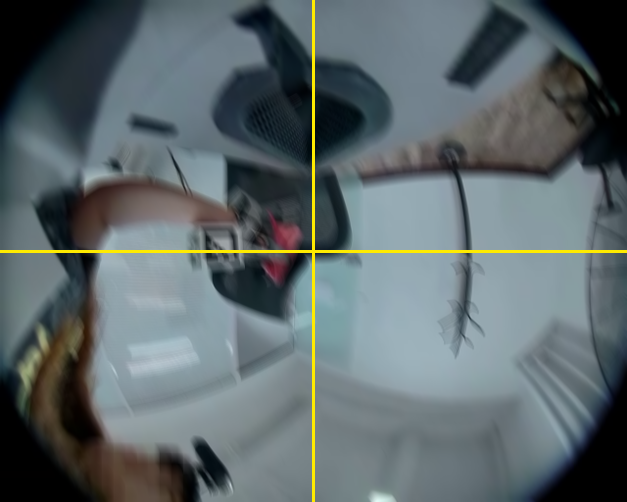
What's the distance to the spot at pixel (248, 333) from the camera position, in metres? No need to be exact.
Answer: 1.4 m
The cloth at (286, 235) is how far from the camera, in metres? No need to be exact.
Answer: 0.3 m
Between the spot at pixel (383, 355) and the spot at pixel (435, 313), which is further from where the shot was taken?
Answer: the spot at pixel (383, 355)
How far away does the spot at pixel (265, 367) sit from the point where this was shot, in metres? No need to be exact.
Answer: 1.5 m
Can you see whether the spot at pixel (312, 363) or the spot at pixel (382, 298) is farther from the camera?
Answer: the spot at pixel (312, 363)
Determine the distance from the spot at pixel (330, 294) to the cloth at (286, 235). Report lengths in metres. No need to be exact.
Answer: 1.5 m
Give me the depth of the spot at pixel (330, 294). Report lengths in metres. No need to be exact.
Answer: 1.7 m
